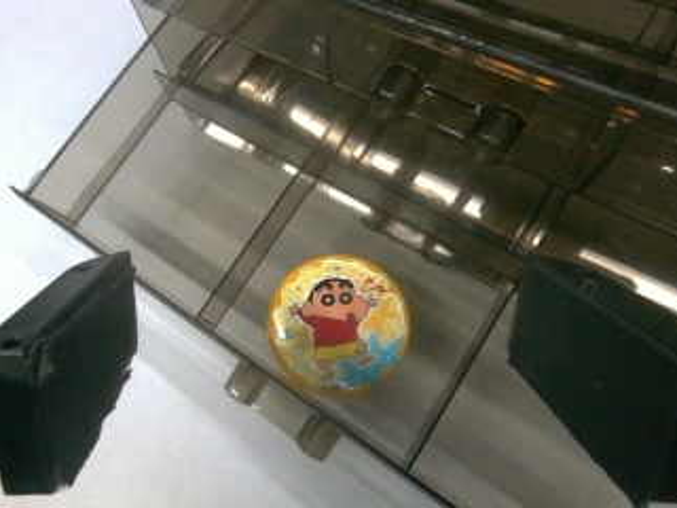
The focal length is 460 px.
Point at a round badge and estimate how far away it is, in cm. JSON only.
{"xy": [337, 312], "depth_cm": 14.2}
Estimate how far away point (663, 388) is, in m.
0.06
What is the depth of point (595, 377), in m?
0.07
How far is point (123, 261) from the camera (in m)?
0.09
